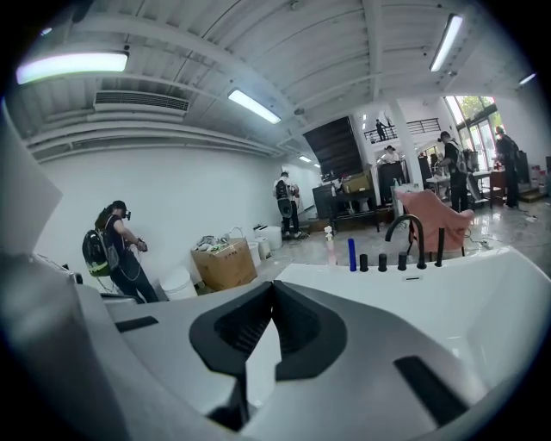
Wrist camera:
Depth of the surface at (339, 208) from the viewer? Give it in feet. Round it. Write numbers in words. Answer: Ten feet
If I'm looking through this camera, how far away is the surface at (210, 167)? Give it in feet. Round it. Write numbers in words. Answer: Eight feet
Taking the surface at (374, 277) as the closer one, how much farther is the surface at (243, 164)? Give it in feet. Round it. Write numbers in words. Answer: Nine feet
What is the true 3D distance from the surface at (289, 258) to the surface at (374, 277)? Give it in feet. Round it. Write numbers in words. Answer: Six feet
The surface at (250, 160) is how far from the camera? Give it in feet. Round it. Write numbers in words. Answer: Twelve feet
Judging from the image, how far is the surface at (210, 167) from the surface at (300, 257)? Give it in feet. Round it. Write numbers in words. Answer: Eight feet
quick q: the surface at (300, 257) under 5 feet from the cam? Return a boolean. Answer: False
